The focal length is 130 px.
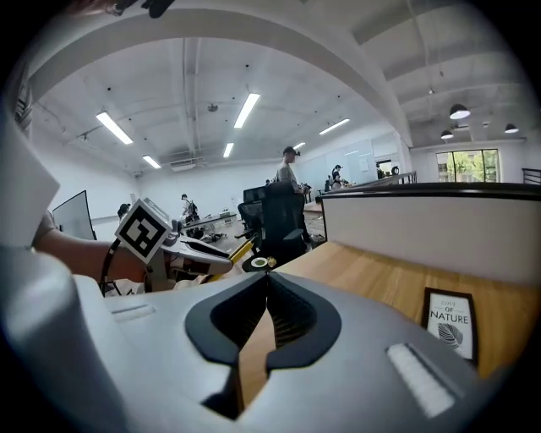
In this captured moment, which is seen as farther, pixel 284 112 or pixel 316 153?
pixel 316 153

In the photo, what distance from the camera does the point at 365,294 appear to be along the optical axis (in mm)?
273

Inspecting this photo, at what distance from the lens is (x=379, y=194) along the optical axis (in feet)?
1.264

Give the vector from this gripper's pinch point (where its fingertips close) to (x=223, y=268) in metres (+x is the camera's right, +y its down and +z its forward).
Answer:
(-0.076, 0.045, 0.103)

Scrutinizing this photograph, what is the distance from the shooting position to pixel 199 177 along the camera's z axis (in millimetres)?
4981

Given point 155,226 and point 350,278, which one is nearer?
point 155,226

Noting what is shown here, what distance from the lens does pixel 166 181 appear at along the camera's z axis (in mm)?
4431

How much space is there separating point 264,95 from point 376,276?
4.355 metres

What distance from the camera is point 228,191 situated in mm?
5490

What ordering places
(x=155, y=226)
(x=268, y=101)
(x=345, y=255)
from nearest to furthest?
(x=155, y=226), (x=345, y=255), (x=268, y=101)

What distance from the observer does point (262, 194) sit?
1497 millimetres

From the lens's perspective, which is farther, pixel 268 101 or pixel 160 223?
pixel 268 101

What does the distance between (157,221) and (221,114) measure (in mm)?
4496

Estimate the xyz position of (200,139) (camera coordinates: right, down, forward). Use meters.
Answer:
(-2.673, -2.849, 4.159)

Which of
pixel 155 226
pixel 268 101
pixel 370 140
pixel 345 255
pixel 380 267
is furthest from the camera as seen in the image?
pixel 370 140

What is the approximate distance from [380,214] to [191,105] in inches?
158.78

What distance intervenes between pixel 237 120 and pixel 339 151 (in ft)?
15.110

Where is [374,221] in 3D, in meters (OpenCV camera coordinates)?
(0.414, 0.033, 0.423)

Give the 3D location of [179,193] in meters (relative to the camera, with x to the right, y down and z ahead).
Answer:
(-3.800, -0.861, 4.666)

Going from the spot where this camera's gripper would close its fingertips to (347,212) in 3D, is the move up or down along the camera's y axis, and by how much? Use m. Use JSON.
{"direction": "up", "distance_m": 0.058}

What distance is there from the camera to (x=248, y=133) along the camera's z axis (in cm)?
478.8

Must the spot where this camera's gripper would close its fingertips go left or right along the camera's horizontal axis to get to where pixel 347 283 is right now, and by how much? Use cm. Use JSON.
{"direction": "right", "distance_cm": 25.5}

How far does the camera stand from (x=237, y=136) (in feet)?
15.720

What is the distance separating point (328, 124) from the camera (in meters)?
4.916

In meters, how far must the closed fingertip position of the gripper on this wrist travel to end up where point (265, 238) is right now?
1.559

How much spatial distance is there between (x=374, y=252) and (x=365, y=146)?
18.353 feet

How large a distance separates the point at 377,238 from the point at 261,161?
6349 millimetres
